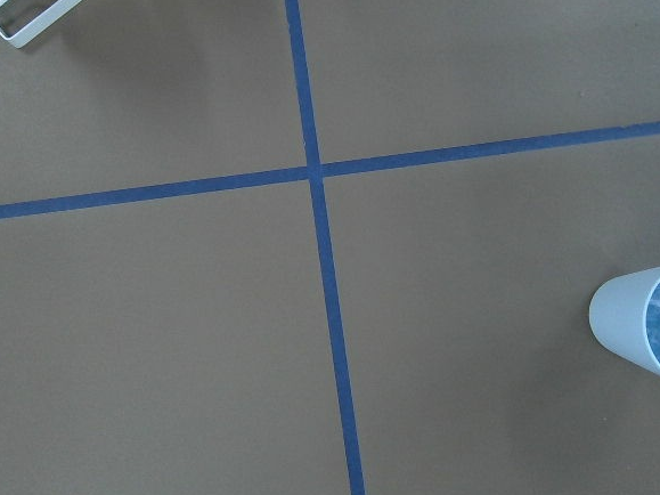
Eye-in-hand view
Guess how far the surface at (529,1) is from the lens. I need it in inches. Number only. 15.8
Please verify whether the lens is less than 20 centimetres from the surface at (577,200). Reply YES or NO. NO
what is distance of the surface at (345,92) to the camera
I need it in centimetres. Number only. 39.4
